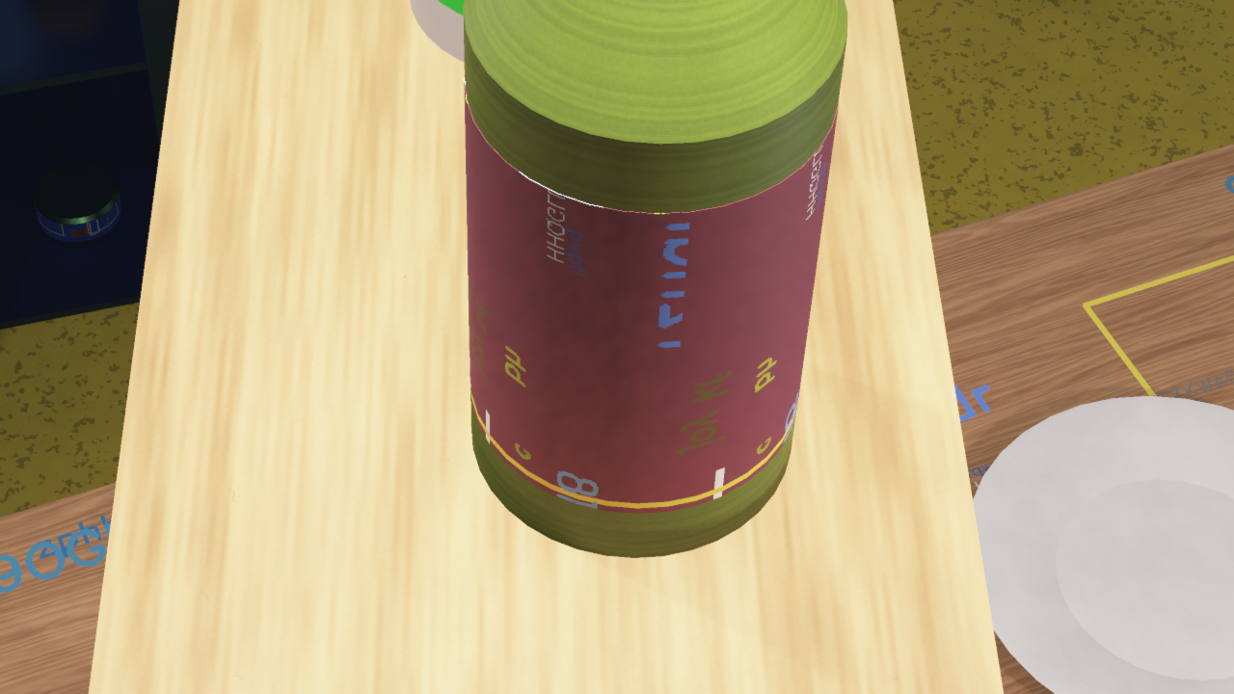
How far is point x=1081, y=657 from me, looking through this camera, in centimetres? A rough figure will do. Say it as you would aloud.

one hundred nine centimetres

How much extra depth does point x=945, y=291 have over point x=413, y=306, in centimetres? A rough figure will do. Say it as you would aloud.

seventy centimetres

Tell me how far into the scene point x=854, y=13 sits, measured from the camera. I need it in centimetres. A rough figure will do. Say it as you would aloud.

sixty-one centimetres

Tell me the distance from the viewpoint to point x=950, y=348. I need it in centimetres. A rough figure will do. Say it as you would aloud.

one hundred twenty-two centimetres

